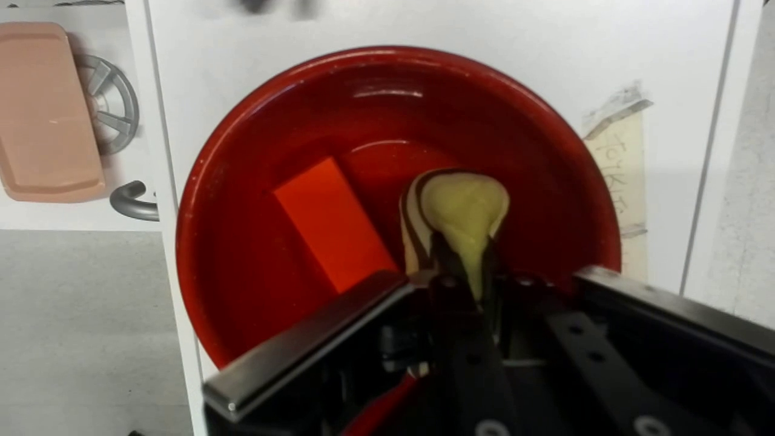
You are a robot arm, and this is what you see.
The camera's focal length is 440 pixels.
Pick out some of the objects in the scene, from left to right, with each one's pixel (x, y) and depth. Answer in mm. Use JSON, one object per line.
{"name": "gray metal hook", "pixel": [123, 200], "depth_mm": 476}
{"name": "orange rectangular block", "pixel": [320, 202], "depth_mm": 183}
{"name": "red bowl", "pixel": [390, 116], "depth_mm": 179}

